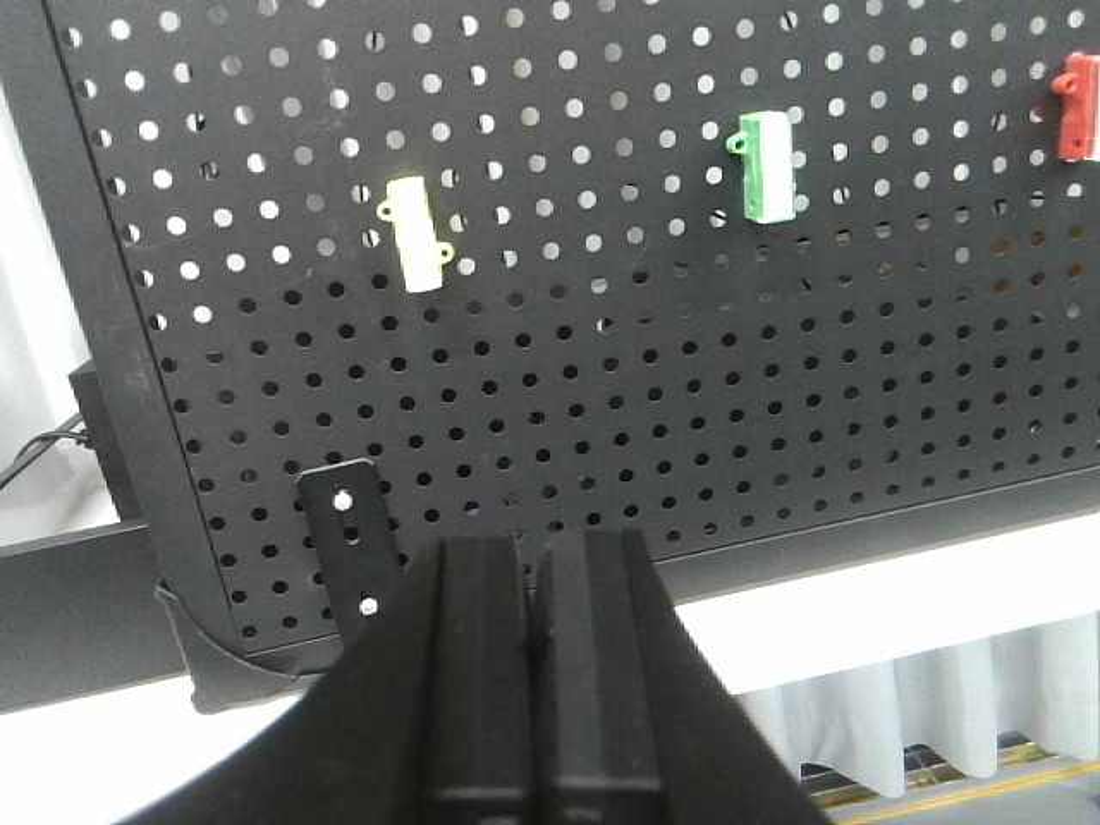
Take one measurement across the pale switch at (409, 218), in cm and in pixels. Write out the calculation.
Actual span ≈ 4.0 cm
Edges: (395, 180), (436, 288)
Span in the image = √((436 - 395)² + (288 - 180)²) = 116 px
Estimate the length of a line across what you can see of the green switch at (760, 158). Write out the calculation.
Actual span ≈ 3.9 cm
Edges: (758, 113), (765, 224)
Span in the image = √((765 - 758)² + (224 - 113)²) = 111 px
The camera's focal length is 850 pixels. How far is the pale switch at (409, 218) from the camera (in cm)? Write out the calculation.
Depth = focal length · actual span / span in the image = 850 · 4.0 / 116 = 29.3 cm
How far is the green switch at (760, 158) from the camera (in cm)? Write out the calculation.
Depth = focal length · actual span / span in the image = 850 · 3.9 / 111 = 29.9 cm
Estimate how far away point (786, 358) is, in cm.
34.2
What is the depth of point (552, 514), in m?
0.349
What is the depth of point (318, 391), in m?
0.322
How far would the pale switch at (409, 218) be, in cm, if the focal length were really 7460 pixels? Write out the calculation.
Depth = focal length · actual span / span in the image = 7460 · 4.0 / 116 = 257.2 cm
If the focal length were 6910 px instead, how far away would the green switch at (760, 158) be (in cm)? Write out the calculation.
Depth = focal length · actual span / span in the image = 6910 · 3.9 / 111 = 242.8 cm
